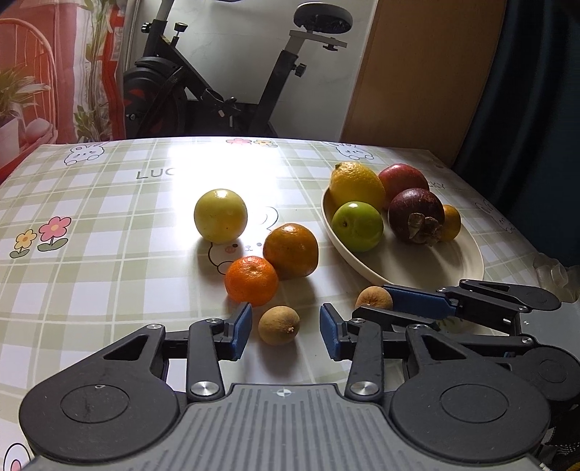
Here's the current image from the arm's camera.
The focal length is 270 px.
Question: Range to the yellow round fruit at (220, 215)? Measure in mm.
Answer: About 206 millimeters.

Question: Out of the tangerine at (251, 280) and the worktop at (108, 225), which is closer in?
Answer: The tangerine.

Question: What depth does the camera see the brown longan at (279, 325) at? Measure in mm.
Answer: About 157 millimeters.

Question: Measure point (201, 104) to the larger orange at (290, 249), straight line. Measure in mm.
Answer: About 1011 millimeters.

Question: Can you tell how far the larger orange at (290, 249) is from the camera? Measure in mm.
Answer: About 193 millimeters.

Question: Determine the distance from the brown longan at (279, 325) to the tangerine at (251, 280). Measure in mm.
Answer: About 36 millimeters.

